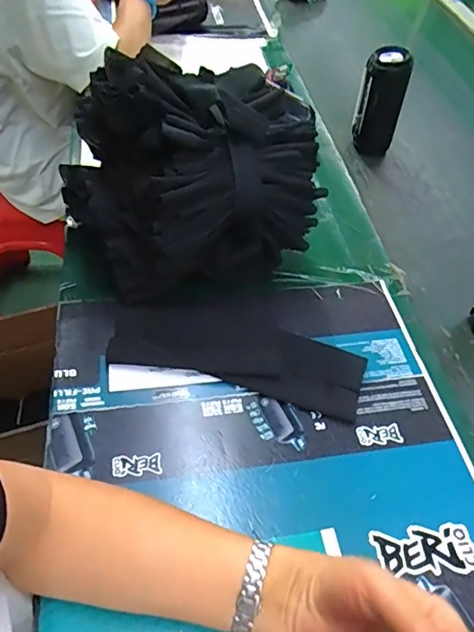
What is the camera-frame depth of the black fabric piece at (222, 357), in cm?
52.2
